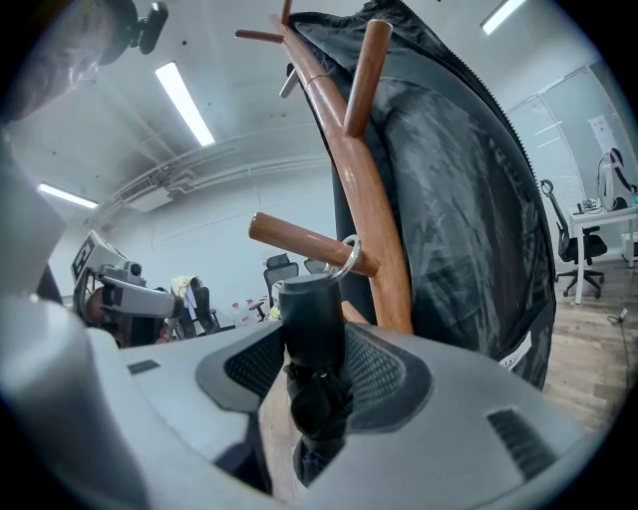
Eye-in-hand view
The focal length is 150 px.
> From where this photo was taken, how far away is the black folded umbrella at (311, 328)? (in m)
0.082
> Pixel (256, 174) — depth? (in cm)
258.3
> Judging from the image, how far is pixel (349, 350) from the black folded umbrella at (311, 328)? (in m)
0.029
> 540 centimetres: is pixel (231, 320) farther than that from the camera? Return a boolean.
False
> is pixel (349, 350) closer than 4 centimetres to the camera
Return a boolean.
False
